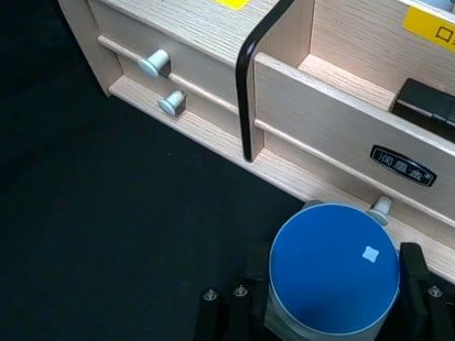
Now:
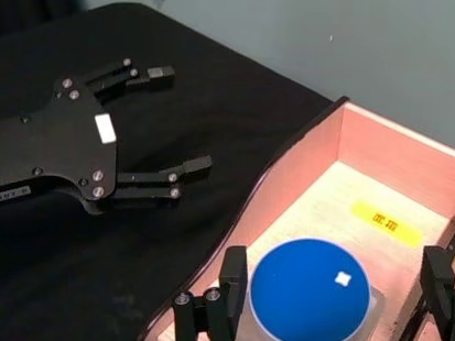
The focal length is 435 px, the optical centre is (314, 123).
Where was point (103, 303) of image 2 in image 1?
[31, 25]
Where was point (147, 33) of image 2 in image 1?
out of view
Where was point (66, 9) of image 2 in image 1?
out of view
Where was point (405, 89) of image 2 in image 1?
out of view
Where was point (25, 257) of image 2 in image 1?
out of view
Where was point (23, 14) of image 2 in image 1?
out of view
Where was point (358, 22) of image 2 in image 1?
out of view
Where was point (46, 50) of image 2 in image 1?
out of view
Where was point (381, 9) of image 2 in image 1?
out of view
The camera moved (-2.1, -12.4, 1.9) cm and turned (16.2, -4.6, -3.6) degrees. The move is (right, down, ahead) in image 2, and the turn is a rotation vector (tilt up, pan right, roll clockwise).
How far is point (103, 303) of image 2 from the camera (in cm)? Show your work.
In image 1: (31, 25)
Lens distortion: small
Without the rotation = (31, 25) rotated by (-16.2, 4.6, 3.6) degrees = (88, 136)
Disparity in y = 136 − 303 = -167 px
Pixels from centre = 136 − 123 = 13 px
Depth = (focal length × move down − pixels from centre × move ahead) / disparity = (435 × (-12.4) − 13 × 1.9) / (-167) = (-5394 − 24.7) / (-167) = -5418.7 / (-167) = 32.4 cm
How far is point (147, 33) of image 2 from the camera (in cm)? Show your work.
In image 1: out of view, so can't triangulate
Estimated depth ≈ 64.6 cm
